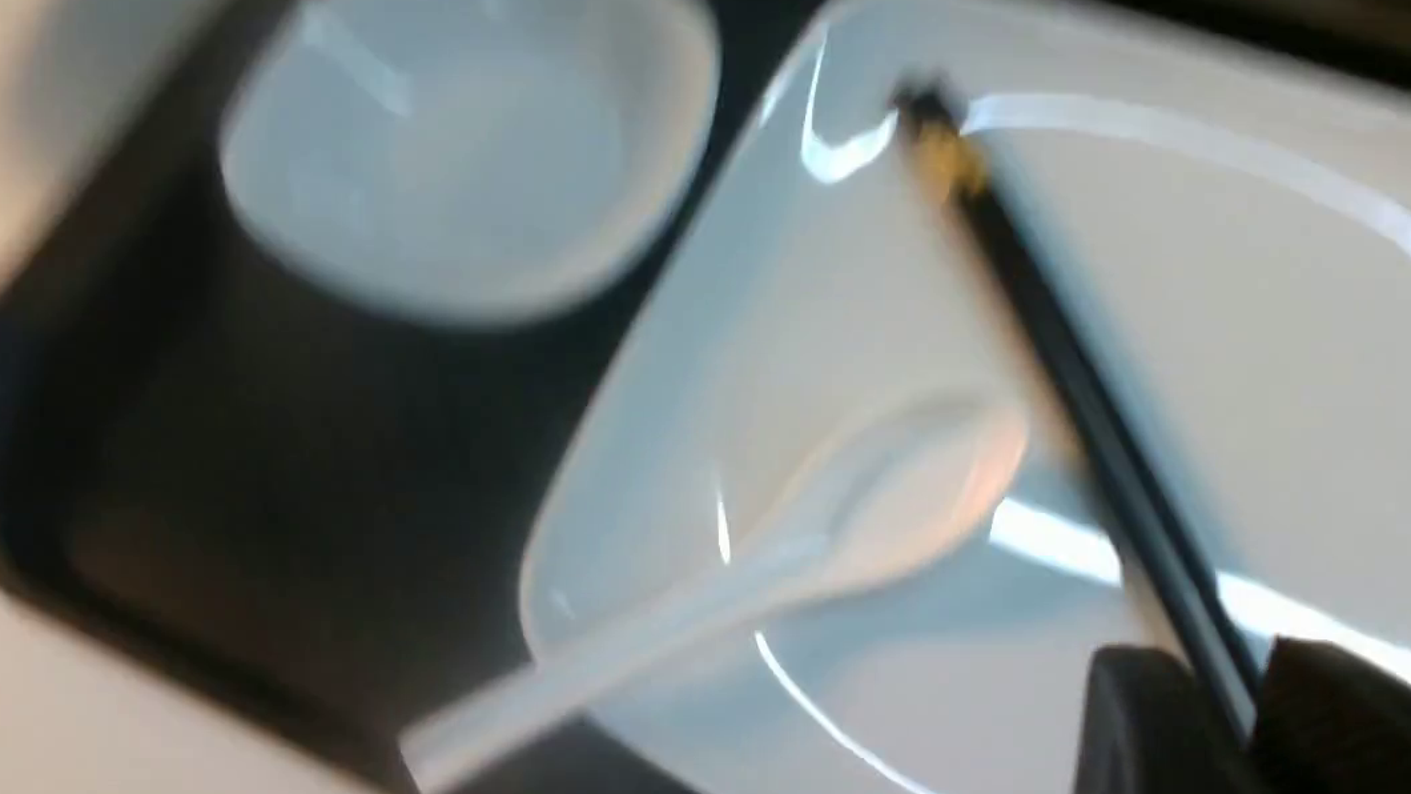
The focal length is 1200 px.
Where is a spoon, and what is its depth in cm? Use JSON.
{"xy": [891, 493], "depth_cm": 31.1}
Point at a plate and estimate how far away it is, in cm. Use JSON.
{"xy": [1327, 251], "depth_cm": 31.9}
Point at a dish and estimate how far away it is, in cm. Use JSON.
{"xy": [482, 73], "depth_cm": 34.8}
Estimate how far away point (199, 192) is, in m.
0.346
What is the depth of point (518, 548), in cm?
31.6
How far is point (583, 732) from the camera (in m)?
0.304
